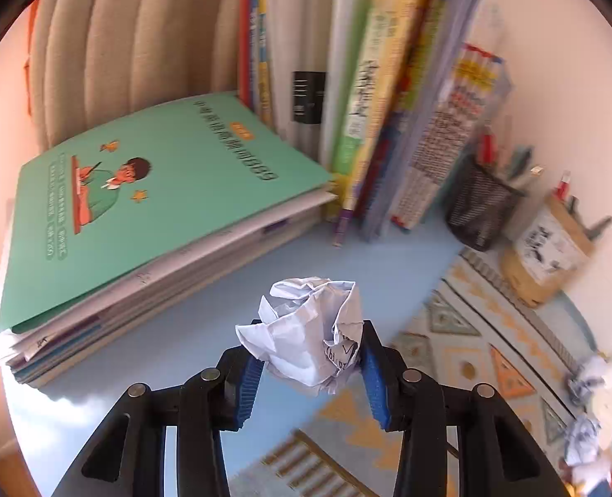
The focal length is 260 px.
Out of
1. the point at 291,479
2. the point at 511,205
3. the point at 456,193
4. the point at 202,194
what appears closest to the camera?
the point at 291,479

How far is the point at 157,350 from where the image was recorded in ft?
0.430

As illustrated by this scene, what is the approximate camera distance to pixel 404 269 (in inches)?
8.49

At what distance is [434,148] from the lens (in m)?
0.180

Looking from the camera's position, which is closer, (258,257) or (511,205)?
(258,257)

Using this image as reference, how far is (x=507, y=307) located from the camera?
20.4 cm

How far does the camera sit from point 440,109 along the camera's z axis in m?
0.157

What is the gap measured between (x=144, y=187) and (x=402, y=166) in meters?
0.190

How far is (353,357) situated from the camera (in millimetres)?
94

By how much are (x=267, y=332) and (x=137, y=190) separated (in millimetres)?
143

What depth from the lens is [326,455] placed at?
4.18 inches

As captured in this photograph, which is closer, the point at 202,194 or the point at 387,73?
the point at 387,73

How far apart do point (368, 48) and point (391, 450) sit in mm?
253

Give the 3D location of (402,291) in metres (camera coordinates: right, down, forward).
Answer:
(0.080, 0.035, 0.197)

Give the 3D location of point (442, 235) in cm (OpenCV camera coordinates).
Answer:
(15.6, -1.6, 26.2)

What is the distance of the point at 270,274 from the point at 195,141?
0.435 ft

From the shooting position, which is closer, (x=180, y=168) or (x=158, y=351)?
(x=158, y=351)

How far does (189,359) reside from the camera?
0.433 ft

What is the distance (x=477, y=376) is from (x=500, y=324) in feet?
0.241

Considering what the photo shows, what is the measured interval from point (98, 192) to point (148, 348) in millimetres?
118

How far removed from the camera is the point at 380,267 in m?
0.211

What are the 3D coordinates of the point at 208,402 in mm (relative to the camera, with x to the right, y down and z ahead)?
(-29, 45, 61)

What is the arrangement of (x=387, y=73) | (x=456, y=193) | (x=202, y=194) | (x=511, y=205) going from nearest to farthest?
(x=387, y=73) → (x=202, y=194) → (x=511, y=205) → (x=456, y=193)
